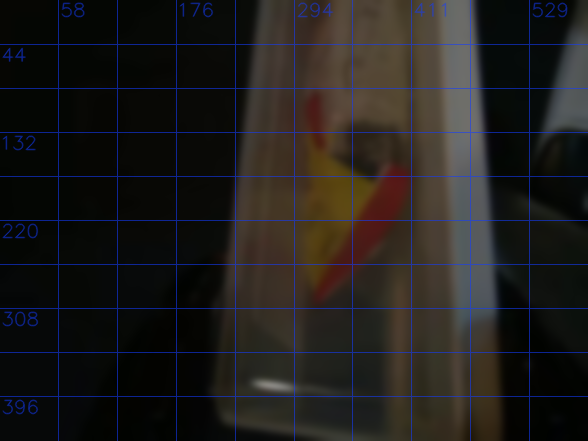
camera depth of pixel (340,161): 13.2 centimeters
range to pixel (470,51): 11.3 centimeters
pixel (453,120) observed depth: 10.2 centimeters
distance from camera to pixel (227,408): 10.1 centimeters
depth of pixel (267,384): 11.1 centimeters
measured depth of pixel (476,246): 9.4 centimeters
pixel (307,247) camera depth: 13.0 centimeters
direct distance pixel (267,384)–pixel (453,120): 7.2 centimeters
